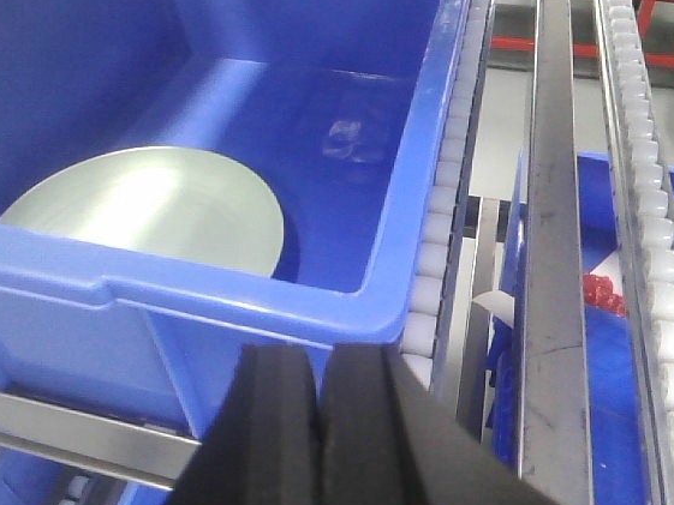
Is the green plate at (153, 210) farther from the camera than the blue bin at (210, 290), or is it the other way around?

the green plate

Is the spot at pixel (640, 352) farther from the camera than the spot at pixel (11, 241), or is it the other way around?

the spot at pixel (640, 352)

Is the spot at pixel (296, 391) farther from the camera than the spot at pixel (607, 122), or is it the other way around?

the spot at pixel (607, 122)

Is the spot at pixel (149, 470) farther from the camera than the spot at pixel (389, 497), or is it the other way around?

the spot at pixel (149, 470)

